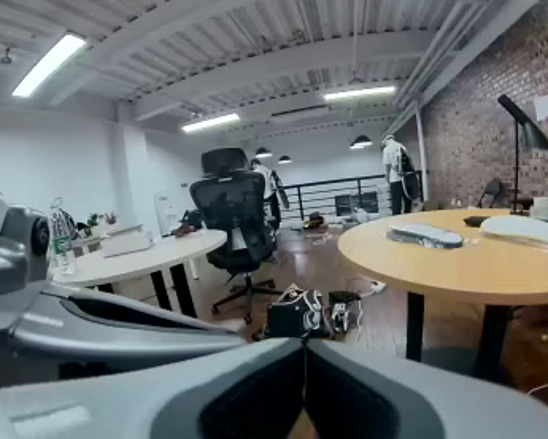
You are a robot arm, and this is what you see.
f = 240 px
In this photo, of point <119, 143> and point <175, 132>, the one closer to the camera is point <119, 143>.
In this photo, of point <353, 342> and point <490, 283>, the one closer to the camera is point <490, 283>.
In this photo, of point <132, 159> and point <127, 312>, the one closer to the camera is point <127, 312>.
Seen from the camera, point <294, 0> lies at a depth of 215 cm.
The segment joining point <294, 0> and point <353, 342> has a length of 335 cm.
